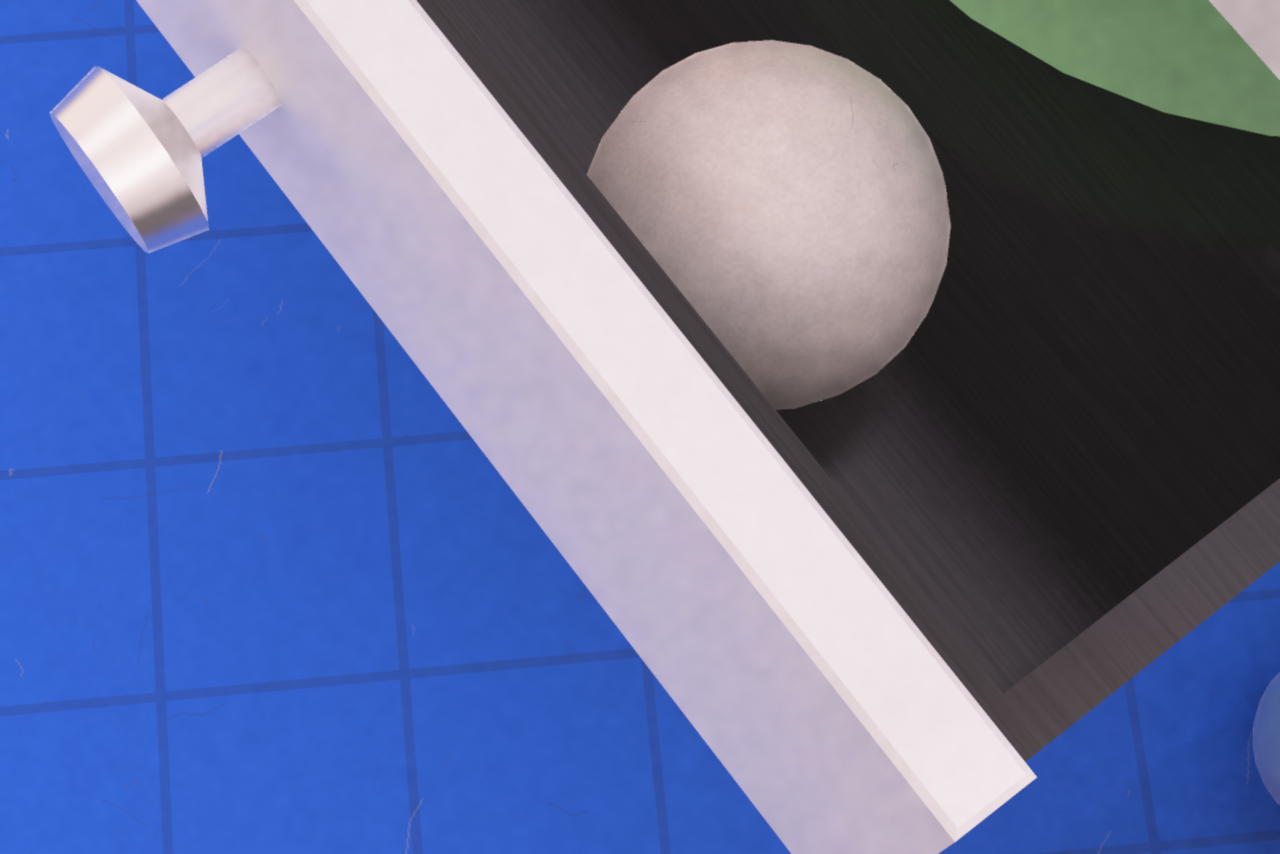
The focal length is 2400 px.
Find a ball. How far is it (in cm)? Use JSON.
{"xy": [784, 209], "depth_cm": 34.2}
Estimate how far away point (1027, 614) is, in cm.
38.4
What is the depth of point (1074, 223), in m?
0.40
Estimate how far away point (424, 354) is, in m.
0.38
